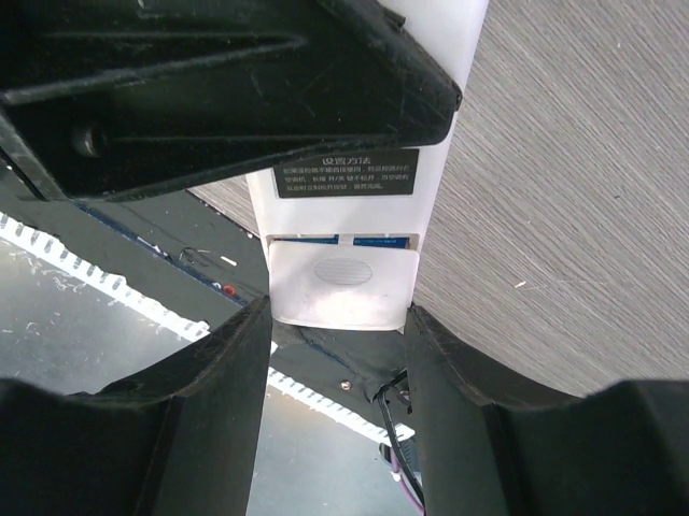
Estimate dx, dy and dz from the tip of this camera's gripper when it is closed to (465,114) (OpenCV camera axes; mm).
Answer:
(73, -103, 99)

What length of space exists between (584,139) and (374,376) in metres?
0.249

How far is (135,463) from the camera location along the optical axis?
0.182 ft

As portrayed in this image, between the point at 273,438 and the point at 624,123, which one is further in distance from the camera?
the point at 273,438

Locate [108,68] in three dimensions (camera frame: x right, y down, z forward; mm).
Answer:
(-39, -31, 68)

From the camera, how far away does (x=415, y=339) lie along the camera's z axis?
11.7cm

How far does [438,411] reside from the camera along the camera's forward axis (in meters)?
0.087

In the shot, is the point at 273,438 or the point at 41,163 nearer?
the point at 41,163

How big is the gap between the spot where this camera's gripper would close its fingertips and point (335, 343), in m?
0.217

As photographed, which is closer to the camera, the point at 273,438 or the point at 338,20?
the point at 338,20

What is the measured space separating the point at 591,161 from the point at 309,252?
0.217 meters

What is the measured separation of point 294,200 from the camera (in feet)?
0.381

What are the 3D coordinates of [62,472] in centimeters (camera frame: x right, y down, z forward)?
(-2.8, 2.1, 4.2)

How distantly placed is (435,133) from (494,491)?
6.6 cm

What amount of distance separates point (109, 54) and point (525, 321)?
335mm

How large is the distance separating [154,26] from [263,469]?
49.3cm

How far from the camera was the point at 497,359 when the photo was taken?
362mm

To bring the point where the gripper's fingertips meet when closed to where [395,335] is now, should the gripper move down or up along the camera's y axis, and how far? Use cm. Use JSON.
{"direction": "down", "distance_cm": 4.7}

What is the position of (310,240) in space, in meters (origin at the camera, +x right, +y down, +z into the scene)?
(-0.011, -0.005, 0.128)

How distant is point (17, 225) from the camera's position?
0.307 meters

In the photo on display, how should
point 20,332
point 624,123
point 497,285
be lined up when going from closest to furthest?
point 624,123, point 497,285, point 20,332

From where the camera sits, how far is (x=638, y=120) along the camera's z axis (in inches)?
9.63

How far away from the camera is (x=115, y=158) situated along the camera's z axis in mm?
82

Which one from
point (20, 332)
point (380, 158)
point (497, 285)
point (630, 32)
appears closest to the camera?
point (380, 158)

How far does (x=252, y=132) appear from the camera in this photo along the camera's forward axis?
84 millimetres

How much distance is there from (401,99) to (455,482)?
0.235 ft

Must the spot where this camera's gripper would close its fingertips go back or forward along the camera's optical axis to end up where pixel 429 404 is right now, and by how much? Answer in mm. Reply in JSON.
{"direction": "back", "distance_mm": 52}
